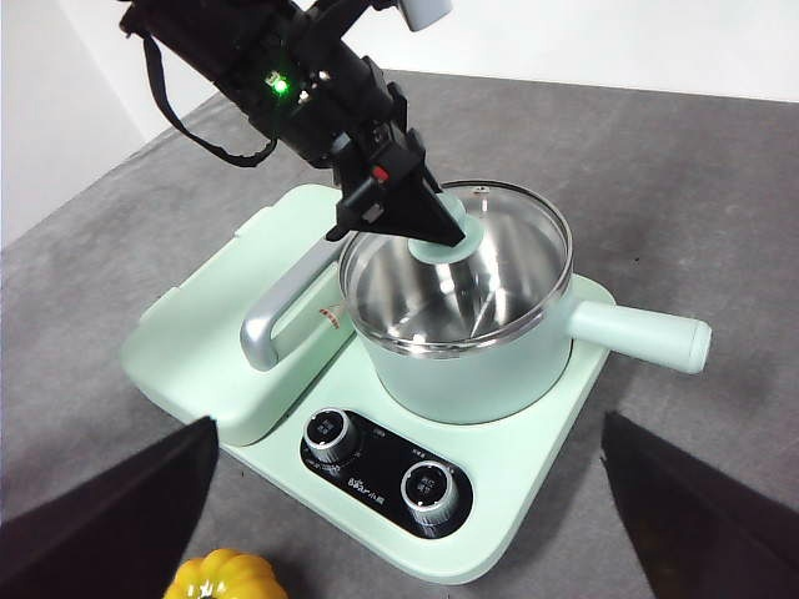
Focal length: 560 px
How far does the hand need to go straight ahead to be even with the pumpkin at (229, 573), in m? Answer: 0.171 metres.
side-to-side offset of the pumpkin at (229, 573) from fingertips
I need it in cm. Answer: Left: 11.6 centimetres.
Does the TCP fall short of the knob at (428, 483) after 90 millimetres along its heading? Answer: Yes.
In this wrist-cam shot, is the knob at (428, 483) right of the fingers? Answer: Yes.
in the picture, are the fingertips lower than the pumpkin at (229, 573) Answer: No.
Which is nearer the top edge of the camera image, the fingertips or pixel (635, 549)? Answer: The fingertips.
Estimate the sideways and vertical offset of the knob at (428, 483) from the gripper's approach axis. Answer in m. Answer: Right: 0.012 metres, down: 0.163 metres.
